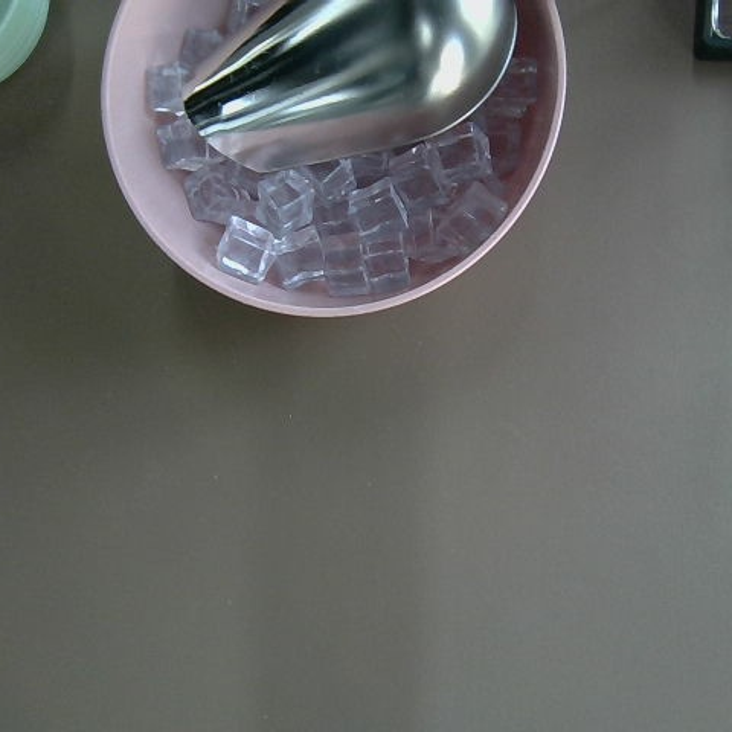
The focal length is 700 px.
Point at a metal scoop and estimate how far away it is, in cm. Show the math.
Pixel: (325, 80)
Edges: (191, 86), (494, 86)
Span in the image = 494 - 191 = 303 px
True span ≈ 14.4 cm
Distance = focal length * true span / span in the image = 700 * 14.4 / 303 = 33.3 cm
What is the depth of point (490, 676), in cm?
38.4
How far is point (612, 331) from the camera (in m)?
0.39
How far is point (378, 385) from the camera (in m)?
0.40
